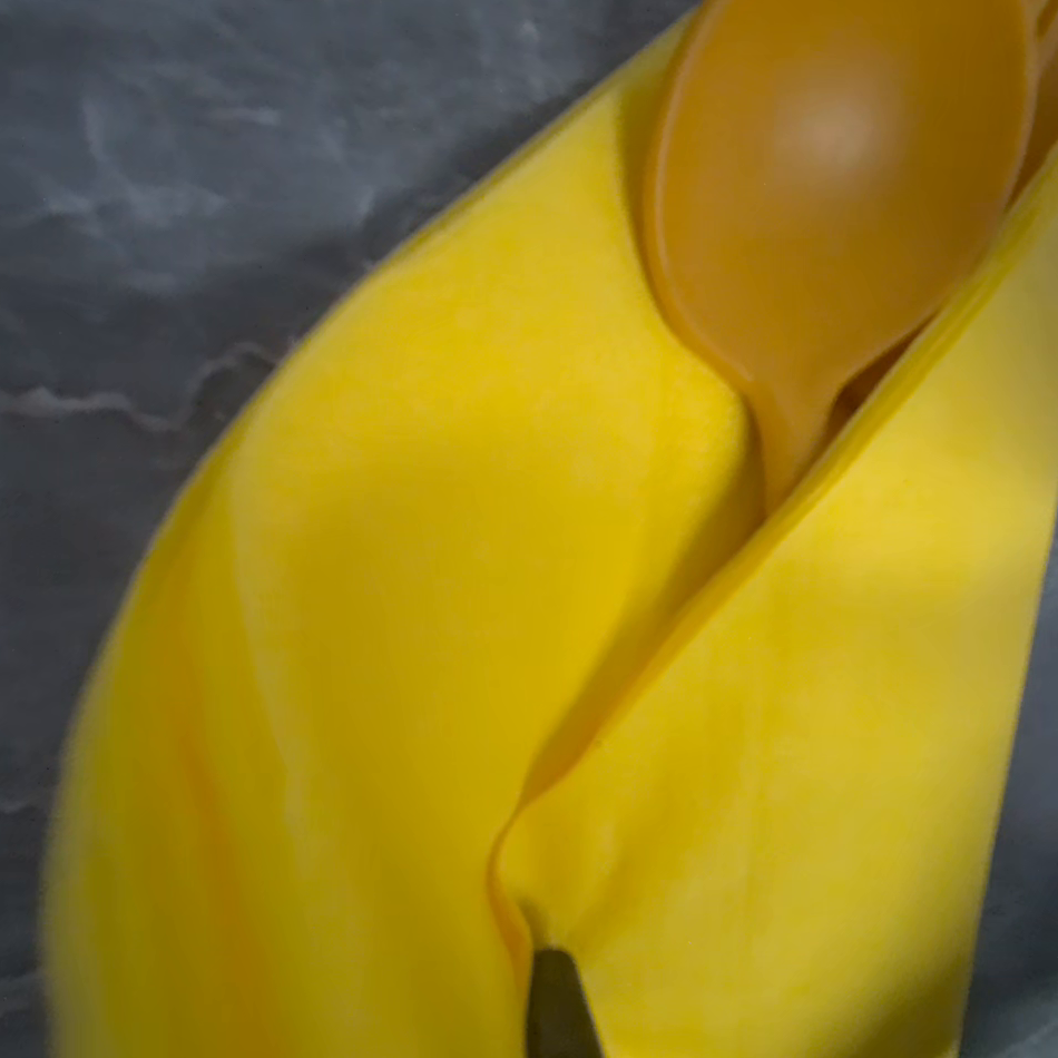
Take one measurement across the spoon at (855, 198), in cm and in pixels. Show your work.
Actual size ≈ 4.2 cm
Opposite edges: (677, 52), (957, 282)
Size in the image = √((957 - 677)² + (282 - 52)²) = 362 px
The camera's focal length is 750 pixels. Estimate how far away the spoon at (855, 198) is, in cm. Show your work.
Distance from the camera = focal length · actual size / size in the image = 750 · 4.2 / 362 = 8.7 cm
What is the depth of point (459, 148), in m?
0.08
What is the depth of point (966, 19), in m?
0.08
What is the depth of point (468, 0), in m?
0.08
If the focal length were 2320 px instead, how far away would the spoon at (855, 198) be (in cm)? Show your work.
Distance from the camera = focal length · actual size / size in the image = 2320 · 4.2 / 362 = 26.9 cm
